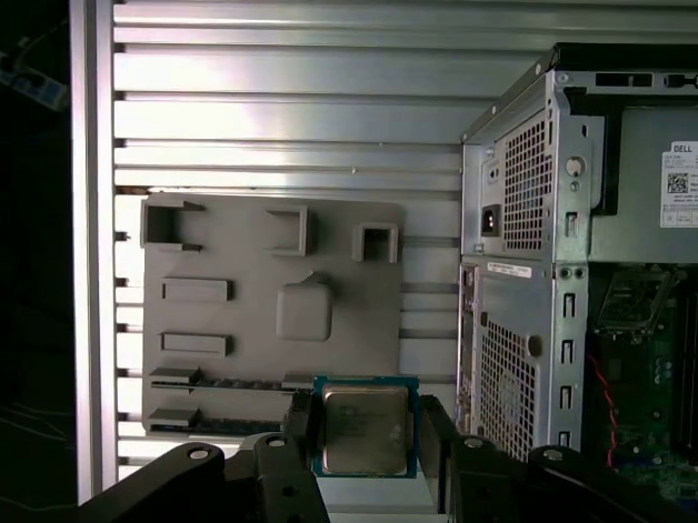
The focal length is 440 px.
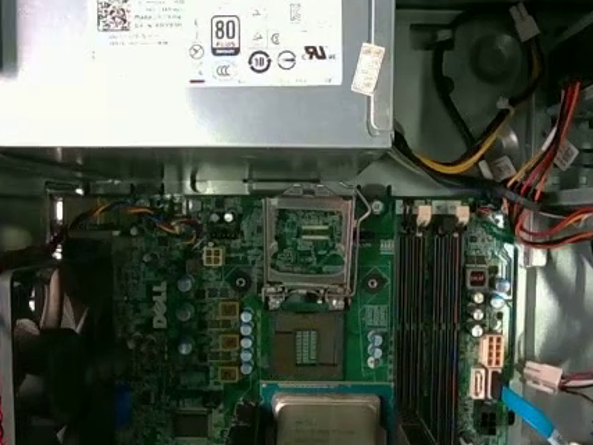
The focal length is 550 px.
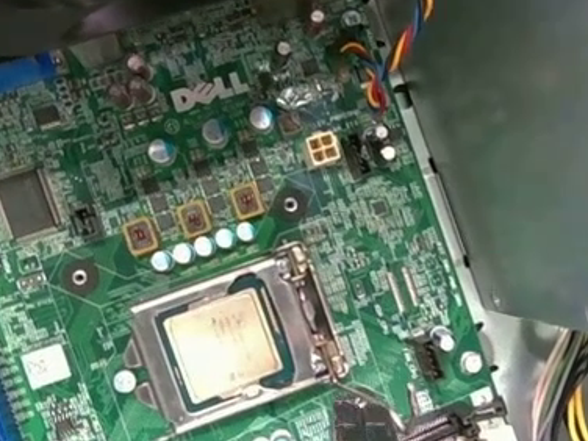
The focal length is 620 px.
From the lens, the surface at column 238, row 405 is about 21 centimeters away.
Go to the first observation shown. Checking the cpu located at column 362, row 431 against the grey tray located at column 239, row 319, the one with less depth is the cpu.
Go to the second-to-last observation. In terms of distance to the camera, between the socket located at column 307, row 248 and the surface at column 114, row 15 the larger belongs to the socket located at column 307, row 248.
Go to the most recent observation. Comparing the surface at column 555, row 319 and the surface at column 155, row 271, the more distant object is the surface at column 155, row 271.
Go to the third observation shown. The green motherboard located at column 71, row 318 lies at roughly 21 centimeters from the camera.
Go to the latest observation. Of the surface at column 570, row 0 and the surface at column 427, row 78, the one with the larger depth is the surface at column 427, row 78.
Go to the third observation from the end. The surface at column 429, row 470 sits 13 centimeters from the camera.
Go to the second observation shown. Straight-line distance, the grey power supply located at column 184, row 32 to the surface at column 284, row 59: 3 centimeters.
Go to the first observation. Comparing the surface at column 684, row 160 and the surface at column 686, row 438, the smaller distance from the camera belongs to the surface at column 684, row 160.
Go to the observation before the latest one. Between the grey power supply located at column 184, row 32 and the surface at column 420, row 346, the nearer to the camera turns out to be the grey power supply located at column 184, row 32.
